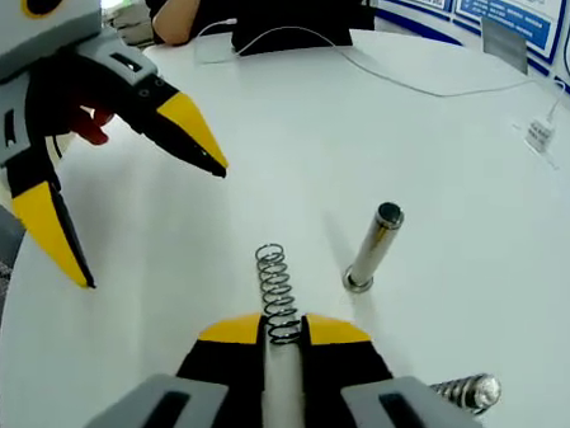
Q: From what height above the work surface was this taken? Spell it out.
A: Thirteen centimetres.
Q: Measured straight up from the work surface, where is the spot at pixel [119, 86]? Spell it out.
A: Nine centimetres.
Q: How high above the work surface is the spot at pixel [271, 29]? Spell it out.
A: Four centimetres.
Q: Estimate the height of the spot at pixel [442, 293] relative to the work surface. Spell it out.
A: Zero centimetres.
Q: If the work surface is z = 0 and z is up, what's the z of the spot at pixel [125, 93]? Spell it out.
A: Eight centimetres.
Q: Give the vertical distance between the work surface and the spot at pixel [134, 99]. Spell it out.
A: Eight centimetres.
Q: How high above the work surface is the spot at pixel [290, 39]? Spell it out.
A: Two centimetres.
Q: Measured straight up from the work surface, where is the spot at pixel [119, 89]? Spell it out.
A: Nine centimetres.
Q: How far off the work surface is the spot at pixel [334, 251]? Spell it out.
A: Zero centimetres.
